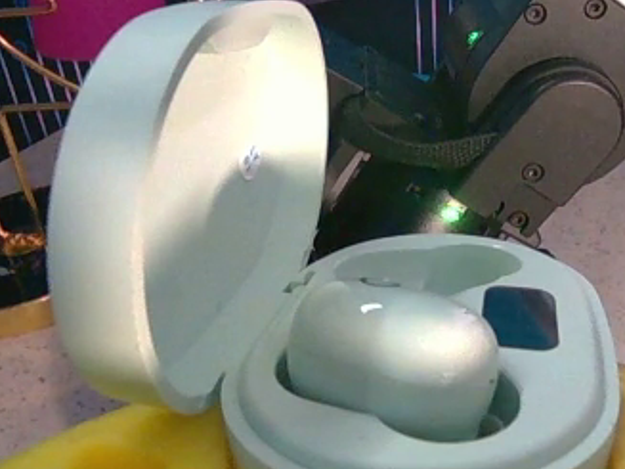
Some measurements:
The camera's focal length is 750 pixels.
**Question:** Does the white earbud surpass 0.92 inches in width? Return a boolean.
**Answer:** False

